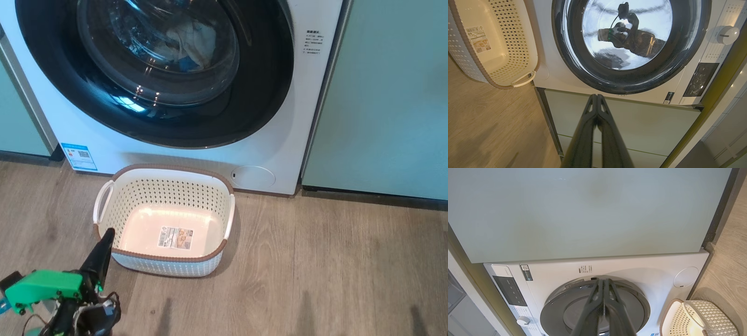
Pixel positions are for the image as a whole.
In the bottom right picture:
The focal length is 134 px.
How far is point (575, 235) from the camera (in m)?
0.391
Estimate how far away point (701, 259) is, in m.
0.503
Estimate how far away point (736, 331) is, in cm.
40.8
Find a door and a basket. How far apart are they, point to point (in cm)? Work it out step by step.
Door: at (562, 304), depth ≈ 51.1 cm
Basket: at (720, 331), depth ≈ 39.8 cm
Difference across the image ≈ 52.3 cm
Depth difference = 51.1 - 39.8 = 11.3 cm
Distance = √(difference across the image² + depth difference²) = √(52.3² + 11.3²) = 53.5 cm
